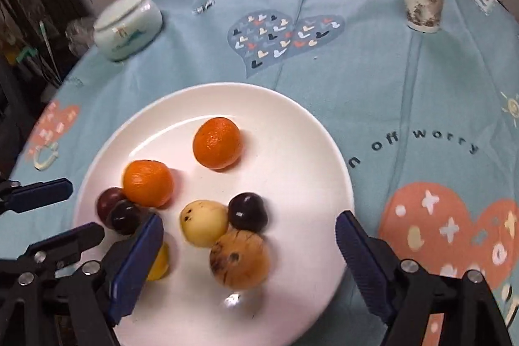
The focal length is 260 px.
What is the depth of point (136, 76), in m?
0.35
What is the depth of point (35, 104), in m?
1.69
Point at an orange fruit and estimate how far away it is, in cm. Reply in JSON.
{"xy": [218, 143], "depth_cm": 20.4}
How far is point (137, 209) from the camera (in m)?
0.19
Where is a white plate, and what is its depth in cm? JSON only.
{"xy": [179, 328], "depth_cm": 15.9}
